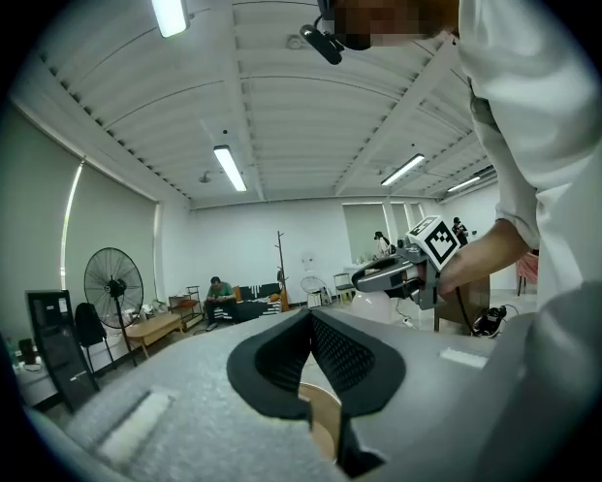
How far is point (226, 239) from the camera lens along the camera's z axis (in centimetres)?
346.5

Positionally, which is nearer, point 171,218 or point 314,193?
point 171,218

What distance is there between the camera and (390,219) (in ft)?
14.140

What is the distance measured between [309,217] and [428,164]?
11.015ft

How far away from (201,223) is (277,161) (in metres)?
2.585

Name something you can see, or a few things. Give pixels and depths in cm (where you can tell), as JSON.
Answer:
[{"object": "seated person", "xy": [219, 294], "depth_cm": 265.0}, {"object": "fan", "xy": [113, 286]}]

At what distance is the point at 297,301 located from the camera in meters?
3.507

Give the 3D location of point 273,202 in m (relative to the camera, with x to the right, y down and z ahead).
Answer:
(-0.723, -1.029, 3.767)

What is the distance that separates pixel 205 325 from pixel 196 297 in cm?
79.0

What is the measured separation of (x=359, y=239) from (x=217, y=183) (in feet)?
12.711

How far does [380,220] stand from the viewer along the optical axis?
4.233 m

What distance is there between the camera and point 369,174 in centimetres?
322.1

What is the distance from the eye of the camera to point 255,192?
11.911 feet

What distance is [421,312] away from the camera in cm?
184.0

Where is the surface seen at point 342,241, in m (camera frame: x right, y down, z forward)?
(1.131, 0.027, 3.860)

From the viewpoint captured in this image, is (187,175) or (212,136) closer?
(212,136)

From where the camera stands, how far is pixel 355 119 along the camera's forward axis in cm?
161.5

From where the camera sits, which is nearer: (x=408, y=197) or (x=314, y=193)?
(x=314, y=193)
